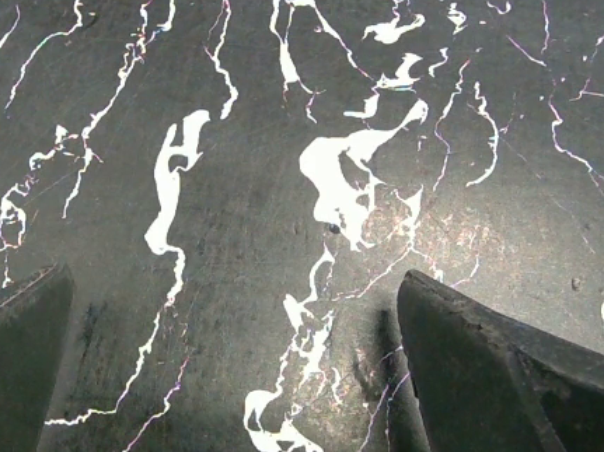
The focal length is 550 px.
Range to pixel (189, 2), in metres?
The depth is 0.200 metres.
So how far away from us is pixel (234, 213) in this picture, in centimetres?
Around 17.0 centimetres.
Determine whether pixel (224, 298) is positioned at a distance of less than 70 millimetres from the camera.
no
